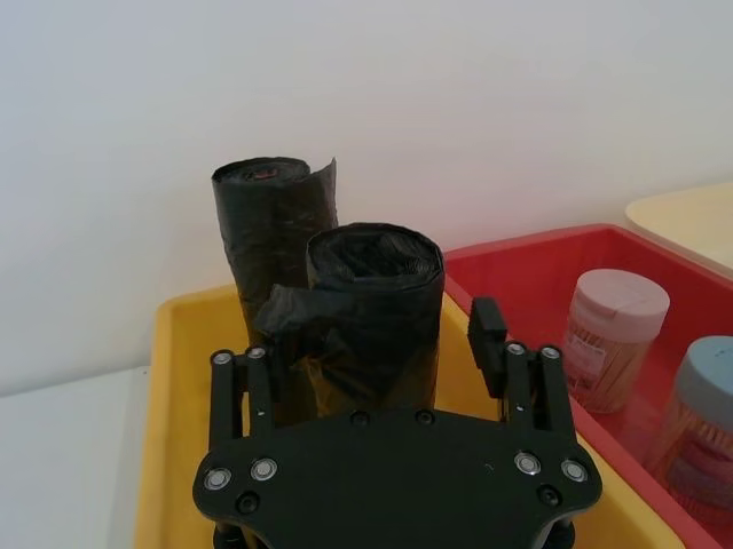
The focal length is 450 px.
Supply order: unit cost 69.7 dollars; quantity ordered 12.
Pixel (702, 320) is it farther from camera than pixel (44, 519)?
Yes.
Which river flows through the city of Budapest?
The Danube
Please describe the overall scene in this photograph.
A black two-fingered gripper is positioned over a yellow bin that holds two rolls of black plastic bags. Beside it, a red bin contains two clear, lidded containers, and part of a cream-coloured object is visible at the right edge. The background is a plain, pale wall.
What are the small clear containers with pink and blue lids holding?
They appear to hold thin sticks that resemble toothpicks.
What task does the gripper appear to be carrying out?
The gripper appears to be picking up or placing a roll in a bin.
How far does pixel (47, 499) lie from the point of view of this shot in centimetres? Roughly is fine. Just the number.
26
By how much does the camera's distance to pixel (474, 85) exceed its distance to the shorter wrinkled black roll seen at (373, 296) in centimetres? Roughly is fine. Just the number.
20
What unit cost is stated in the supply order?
69.7 dollars
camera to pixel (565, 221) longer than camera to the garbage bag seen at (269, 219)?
Yes.
